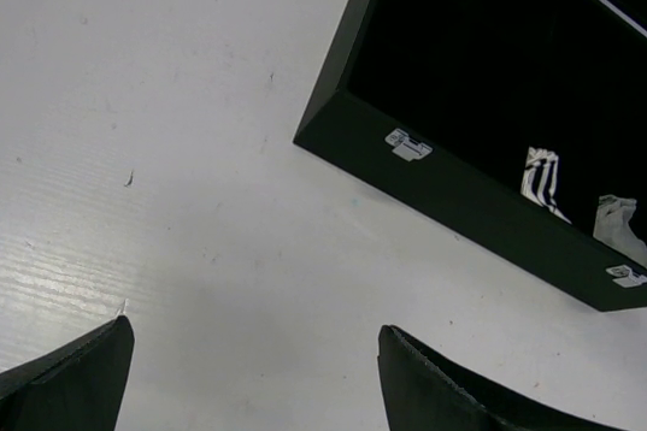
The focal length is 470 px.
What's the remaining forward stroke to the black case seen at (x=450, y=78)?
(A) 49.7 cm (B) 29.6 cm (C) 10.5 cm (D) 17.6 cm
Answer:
(B)
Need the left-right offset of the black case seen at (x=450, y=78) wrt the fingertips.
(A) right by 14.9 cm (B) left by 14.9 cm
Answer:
(A)
